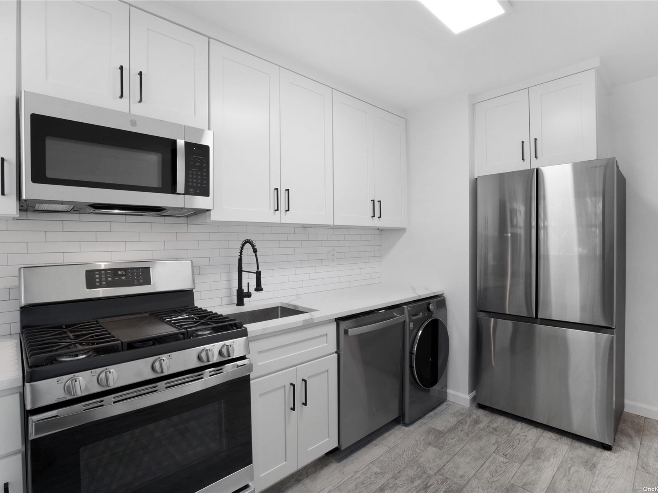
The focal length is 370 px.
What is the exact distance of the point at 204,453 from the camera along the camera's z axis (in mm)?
1513

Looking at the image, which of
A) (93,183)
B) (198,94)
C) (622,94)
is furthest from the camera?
(622,94)

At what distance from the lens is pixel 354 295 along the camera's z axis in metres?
2.86

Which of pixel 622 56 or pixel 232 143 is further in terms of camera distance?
pixel 622 56

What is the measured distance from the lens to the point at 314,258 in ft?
9.80

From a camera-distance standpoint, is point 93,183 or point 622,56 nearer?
point 93,183

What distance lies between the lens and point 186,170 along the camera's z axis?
1814mm

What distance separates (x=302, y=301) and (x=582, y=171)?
6.60 feet

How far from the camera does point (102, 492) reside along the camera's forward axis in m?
1.24

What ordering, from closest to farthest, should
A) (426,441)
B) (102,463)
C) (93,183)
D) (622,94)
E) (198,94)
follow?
1. (102,463)
2. (93,183)
3. (198,94)
4. (426,441)
5. (622,94)

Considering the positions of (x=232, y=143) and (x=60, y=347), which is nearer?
(x=60, y=347)

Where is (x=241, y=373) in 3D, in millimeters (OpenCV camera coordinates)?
(-391, 565, 1624)

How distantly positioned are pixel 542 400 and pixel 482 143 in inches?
77.6

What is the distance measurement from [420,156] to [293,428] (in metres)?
2.45

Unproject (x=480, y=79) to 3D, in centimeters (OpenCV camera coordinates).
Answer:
(112, -124, 279)

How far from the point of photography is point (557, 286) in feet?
8.34

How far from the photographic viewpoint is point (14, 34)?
4.57ft

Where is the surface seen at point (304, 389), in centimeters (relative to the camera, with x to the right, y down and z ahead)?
(-14, 78, 200)

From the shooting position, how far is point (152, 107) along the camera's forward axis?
175cm

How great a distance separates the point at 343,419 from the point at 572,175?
2148mm

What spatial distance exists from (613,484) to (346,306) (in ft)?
5.64

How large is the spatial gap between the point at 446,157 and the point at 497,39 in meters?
1.02

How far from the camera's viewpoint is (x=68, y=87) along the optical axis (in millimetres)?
1511
